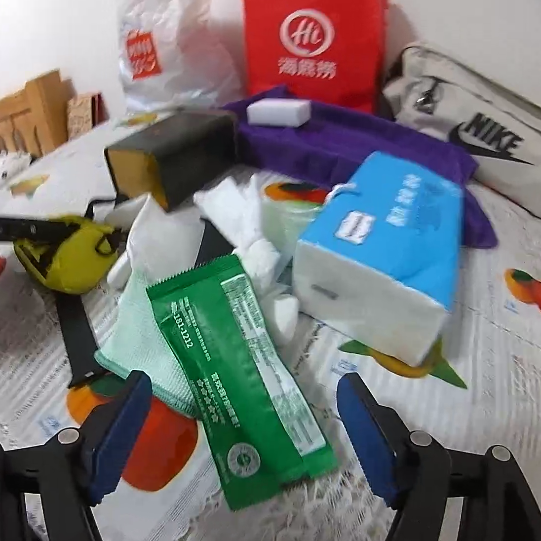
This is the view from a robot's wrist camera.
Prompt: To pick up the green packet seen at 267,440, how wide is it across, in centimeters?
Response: 4.4 cm

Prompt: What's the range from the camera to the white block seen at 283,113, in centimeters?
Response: 36.5 cm

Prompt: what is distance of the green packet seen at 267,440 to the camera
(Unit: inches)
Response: 4.9 in

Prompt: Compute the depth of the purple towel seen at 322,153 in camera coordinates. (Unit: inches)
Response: 10.4 in

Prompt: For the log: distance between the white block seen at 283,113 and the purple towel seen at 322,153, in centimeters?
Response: 15.6 cm

